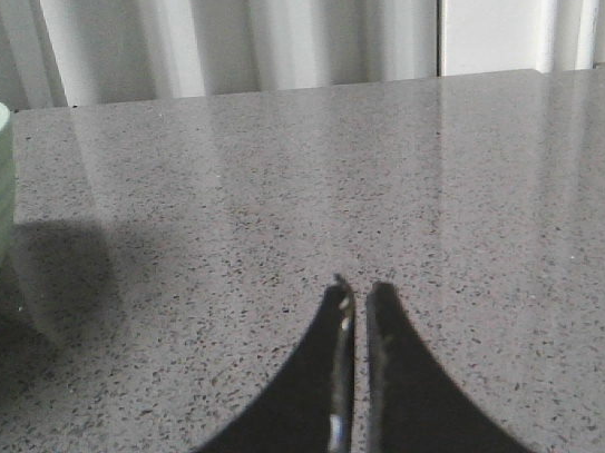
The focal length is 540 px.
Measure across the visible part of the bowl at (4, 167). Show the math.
Actual size: about 7.5 cm
Opposite edges: (4, 105), (4, 258)
Apparent size = 258 - 105 = 153 px
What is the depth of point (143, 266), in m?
0.310
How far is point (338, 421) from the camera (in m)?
0.068
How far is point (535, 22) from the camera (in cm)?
64.3
